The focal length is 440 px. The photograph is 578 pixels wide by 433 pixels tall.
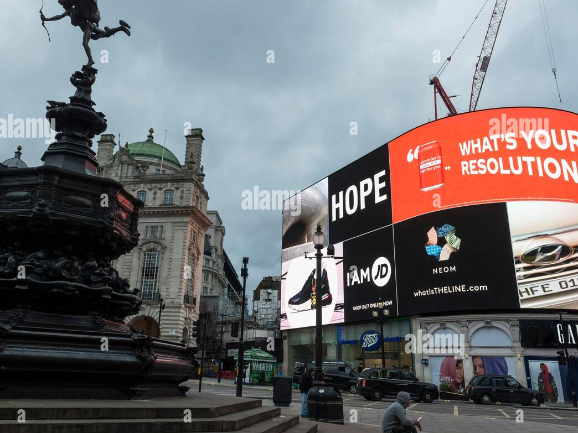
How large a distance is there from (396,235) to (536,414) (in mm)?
23203

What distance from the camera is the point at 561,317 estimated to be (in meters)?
31.9

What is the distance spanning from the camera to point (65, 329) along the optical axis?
22.7ft

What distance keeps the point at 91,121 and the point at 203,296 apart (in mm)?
62765

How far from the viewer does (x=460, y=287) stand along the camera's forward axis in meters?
37.7

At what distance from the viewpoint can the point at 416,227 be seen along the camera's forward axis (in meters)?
41.9

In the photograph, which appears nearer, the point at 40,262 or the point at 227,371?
the point at 40,262

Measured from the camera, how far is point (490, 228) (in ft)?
124

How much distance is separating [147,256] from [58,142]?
147ft

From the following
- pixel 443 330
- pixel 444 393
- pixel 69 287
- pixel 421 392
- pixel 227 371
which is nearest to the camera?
pixel 69 287

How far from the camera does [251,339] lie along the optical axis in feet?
203

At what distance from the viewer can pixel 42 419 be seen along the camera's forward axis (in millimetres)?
5145

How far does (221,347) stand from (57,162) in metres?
37.9

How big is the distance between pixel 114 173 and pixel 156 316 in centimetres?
2054

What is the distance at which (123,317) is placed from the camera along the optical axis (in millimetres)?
8947

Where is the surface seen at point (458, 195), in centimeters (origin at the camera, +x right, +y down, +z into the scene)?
(1496, -184, 3982)

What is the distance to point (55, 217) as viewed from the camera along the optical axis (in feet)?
24.8

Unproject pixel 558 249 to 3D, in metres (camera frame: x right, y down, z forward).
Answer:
(21.63, 2.66, 36.36)

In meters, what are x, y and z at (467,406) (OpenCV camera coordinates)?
(10.11, 10.79, 25.22)

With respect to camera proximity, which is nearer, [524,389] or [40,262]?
[40,262]

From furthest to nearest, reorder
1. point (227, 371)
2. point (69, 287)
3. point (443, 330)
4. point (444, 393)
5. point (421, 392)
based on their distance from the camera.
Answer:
1. point (227, 371)
2. point (443, 330)
3. point (444, 393)
4. point (421, 392)
5. point (69, 287)

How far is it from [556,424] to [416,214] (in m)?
27.5

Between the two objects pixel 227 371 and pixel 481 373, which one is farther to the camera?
pixel 227 371
